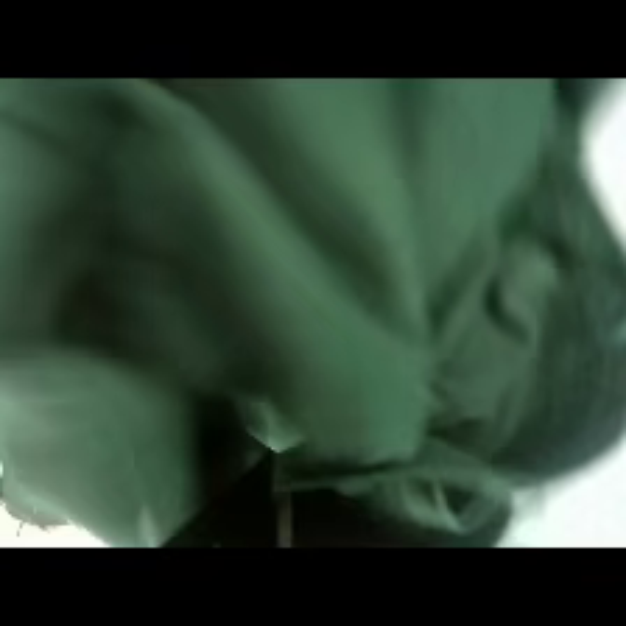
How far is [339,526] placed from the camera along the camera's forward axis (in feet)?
0.459
